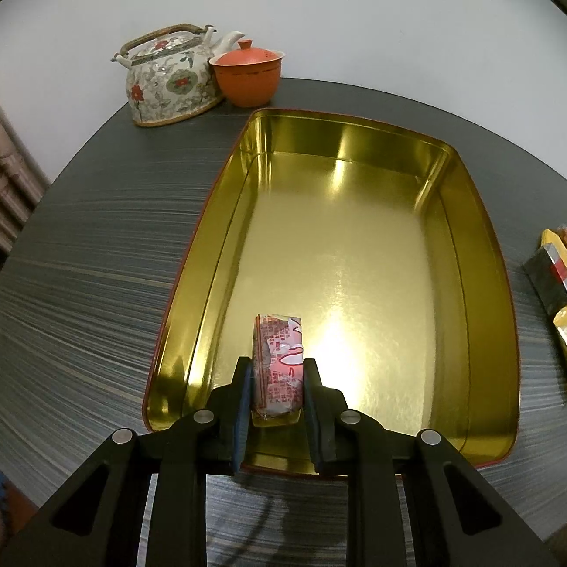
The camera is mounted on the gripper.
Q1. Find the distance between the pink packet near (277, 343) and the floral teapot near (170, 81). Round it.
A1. Around 12 inches, point to point.

